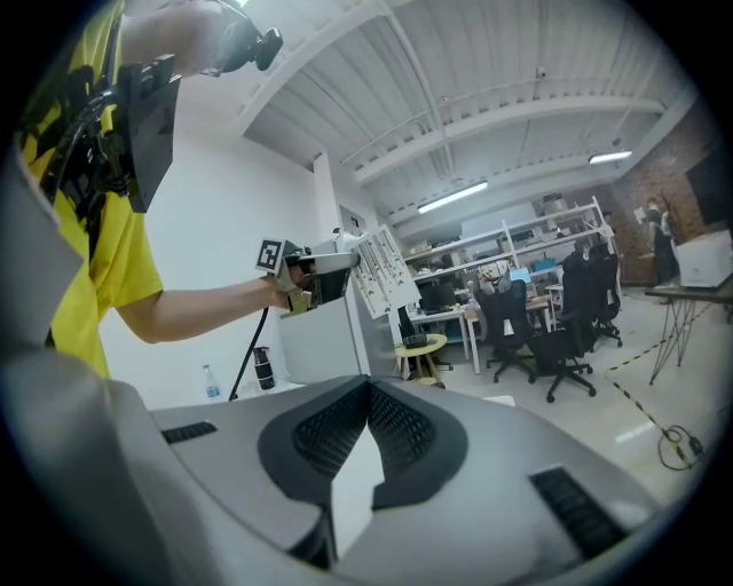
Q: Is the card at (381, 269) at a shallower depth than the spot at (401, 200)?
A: Yep.
